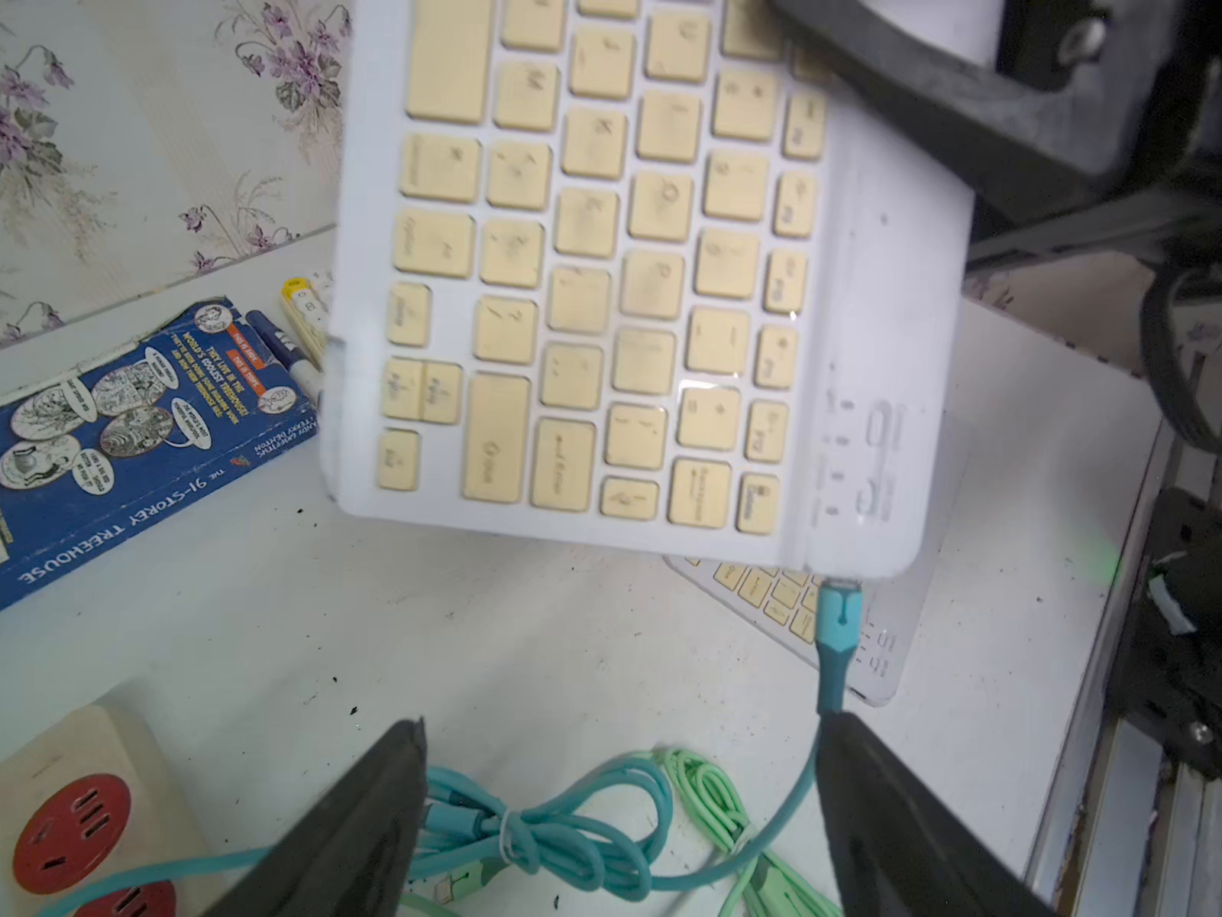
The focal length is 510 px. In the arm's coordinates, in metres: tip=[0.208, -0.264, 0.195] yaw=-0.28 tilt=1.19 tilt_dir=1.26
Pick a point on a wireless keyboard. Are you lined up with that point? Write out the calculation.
Wireless keyboard: pixel (648, 262)
Where the gripper would land, going straight down: (604, 857)
Offset right in the image ~ 0.003 m
Offset up in the image ~ 0.086 m
Image right, in the arm's axes = (cos(yaw), sin(yaw)) = (cos(-0.28), sin(-0.28)) = (0.961, -0.276)
Image up, in the arm's axes = (-sin(yaw), cos(yaw)) = (0.276, 0.961)
Move = offset right * image right + offset up * image up = 0.003 * (0.961, -0.276) + 0.086 * (0.276, 0.961) = (0.027, 0.082) m
Goal = tip + move = (0.208, -0.264) + (0.027, 0.082) = (0.235, -0.182) m
Distance to move = sqrt(0.027**2 + 0.082**2) = 0.086 m
Lined up (within 0.02 m)? 0.086 >= 0.02, so no
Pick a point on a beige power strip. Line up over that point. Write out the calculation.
Beige power strip: pixel (83, 807)
Where the gripper would land, going straight down: (604, 857)
Offset right in the image ~ -0.212 m
Offset up in the image ~ 0.012 m
Image right, in the arm's axes = (cos(yaw), sin(yaw)) = (cos(-0.28), sin(-0.28)) = (0.961, -0.276)
Image up, in the arm's axes = (-sin(yaw), cos(yaw)) = (0.276, 0.961)
Move = offset right * image right + offset up * image up = -0.212 * (0.961, -0.276) + 0.012 * (0.276, 0.961) = (-0.200, 0.070) m
Goal = tip + move = (0.208, -0.264) + (-0.200, 0.070) = (0.008, -0.194) m
Distance to move = sqrt((-0.200)**2 + 0.070**2) = 0.212 m
Lined up already (within 0.02 m)? 0.212 >= 0.02, so no
